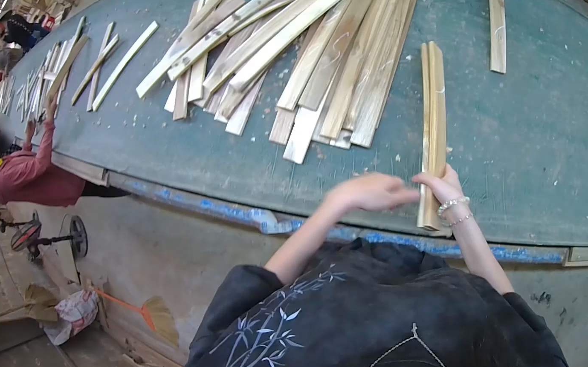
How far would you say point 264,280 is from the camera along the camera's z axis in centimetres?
33.3

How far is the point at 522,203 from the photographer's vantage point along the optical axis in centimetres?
44.2

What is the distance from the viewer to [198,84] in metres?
0.619

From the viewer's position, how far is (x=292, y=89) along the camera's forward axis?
0.558m

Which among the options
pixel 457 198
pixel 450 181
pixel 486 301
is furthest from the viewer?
pixel 450 181

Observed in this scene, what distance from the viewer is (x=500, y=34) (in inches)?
16.64

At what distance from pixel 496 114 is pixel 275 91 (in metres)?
0.544

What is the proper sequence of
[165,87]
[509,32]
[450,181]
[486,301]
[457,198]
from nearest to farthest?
[486,301] → [457,198] → [450,181] → [509,32] → [165,87]

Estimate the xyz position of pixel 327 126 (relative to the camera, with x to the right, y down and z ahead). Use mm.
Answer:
(70, -119, 540)

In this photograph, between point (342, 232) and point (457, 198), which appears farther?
point (342, 232)

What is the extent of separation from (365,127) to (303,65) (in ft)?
0.655

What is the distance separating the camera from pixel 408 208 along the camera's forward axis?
19.64 inches

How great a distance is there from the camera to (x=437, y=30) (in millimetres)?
498

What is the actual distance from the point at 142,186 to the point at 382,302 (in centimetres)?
76.7

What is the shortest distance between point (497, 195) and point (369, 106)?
14.23 inches

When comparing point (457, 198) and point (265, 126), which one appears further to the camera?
point (265, 126)

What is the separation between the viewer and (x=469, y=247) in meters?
0.318

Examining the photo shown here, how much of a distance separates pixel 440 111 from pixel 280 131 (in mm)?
346

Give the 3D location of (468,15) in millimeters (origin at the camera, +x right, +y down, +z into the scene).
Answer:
(445, -454, 474)

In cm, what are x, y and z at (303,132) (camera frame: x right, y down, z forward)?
(2.0, -10.9, 56.1)

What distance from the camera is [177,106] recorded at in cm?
64.3

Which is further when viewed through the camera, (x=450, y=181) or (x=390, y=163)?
(x=390, y=163)

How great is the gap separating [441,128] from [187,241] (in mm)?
1576
